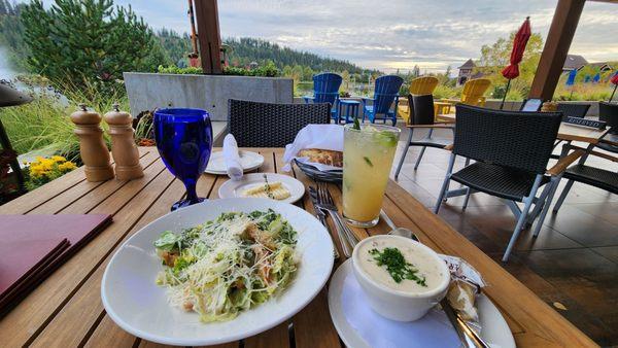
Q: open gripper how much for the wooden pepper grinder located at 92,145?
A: 49 millimetres
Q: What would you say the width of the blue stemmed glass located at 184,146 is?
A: 86 millimetres
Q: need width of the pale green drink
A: 72 millimetres
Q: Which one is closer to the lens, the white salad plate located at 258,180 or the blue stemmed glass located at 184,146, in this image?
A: the blue stemmed glass
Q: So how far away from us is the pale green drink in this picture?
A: 486 millimetres
